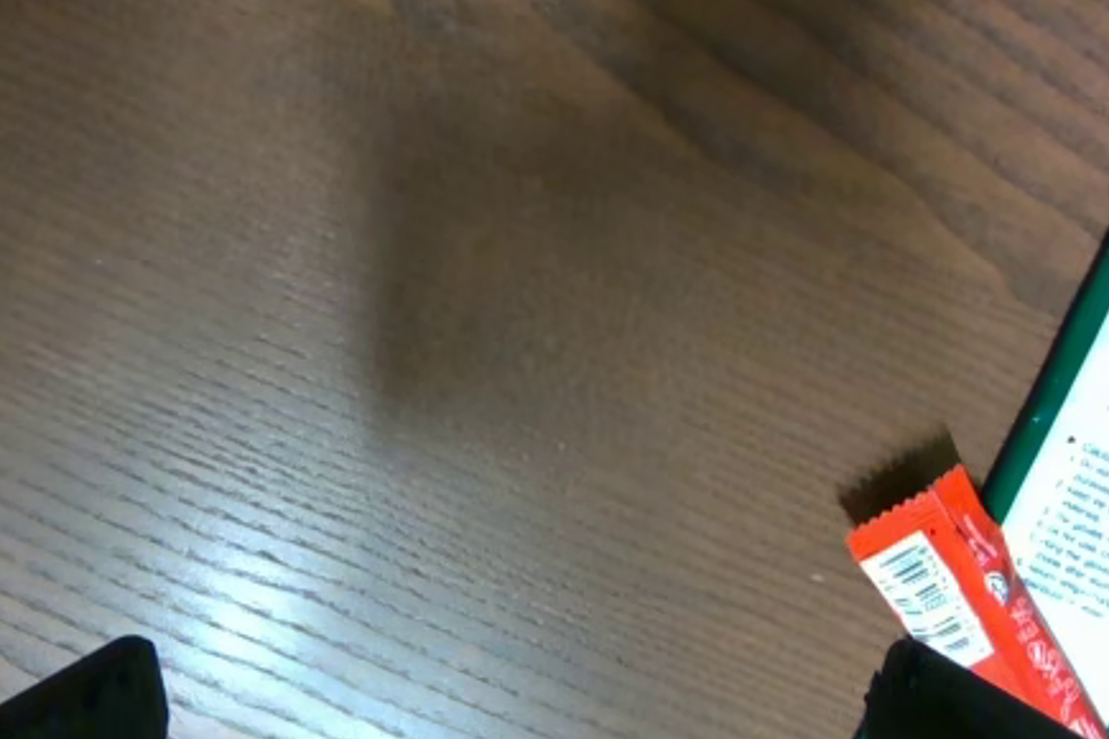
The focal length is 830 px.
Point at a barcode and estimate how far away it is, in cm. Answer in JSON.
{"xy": [908, 574], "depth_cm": 19.1}
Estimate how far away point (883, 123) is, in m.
0.195
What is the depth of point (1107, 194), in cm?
20.0
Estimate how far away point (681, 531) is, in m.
0.203
